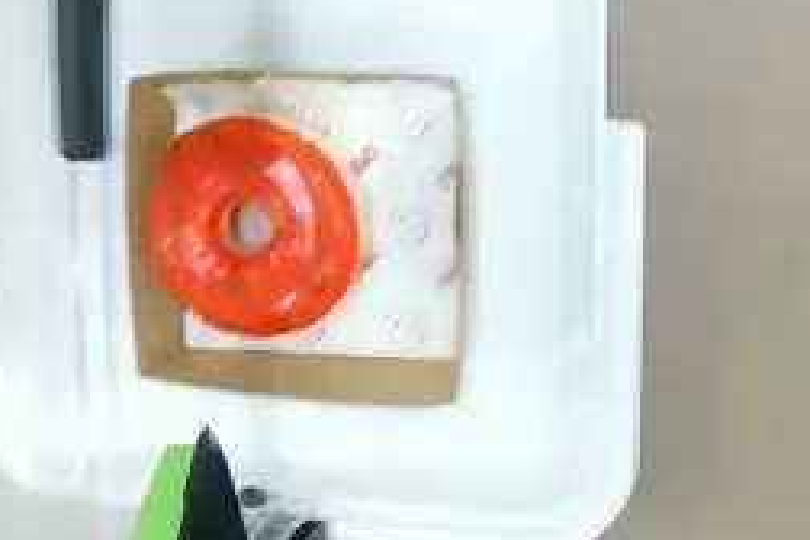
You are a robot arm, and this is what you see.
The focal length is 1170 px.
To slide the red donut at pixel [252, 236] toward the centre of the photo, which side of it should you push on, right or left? Left
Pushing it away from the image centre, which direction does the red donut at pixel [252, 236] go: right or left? Left
